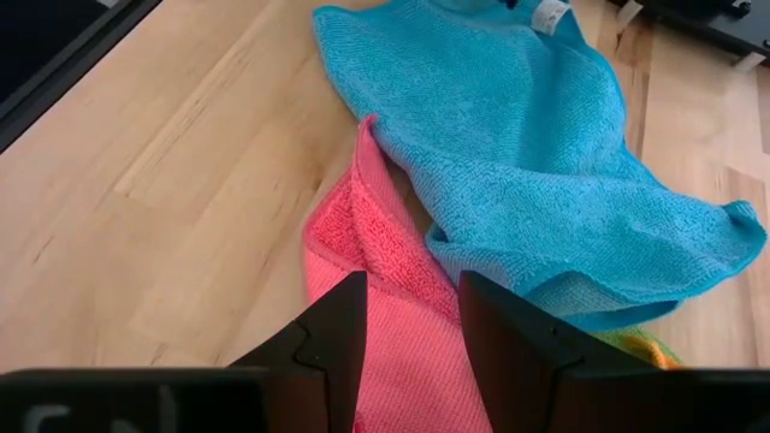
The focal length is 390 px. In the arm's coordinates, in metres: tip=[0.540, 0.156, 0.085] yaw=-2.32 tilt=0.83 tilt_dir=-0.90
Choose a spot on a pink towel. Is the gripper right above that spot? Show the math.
Pink towel: pixel (379, 325)
Spot straight below the gripper: (379, 333)
Error right in the picture ≈ 0.000 m
Error up in the picture ≈ 0.004 m
Picture right, in the arm's axes = (cos(yaw), sin(yaw)) = (cos(-2.32), sin(-2.32)) = (-0.681, -0.732)
Picture up, in the arm's axes = (-sin(yaw), cos(yaw)) = (0.732, -0.681)
Move = error right × picture right + error up × picture up = 0.000 × (-0.681, -0.732) + 0.004 × (0.732, -0.681) = (0.003, -0.003) m
New position = tip + move = (0.540, 0.156) + (0.003, -0.003) = (0.543, 0.153) m
Length of the move = √(0.003² + (-0.003)²) = 0.004 m
Lined up (within 0.02 m)? 0.004 < 0.02, so yes
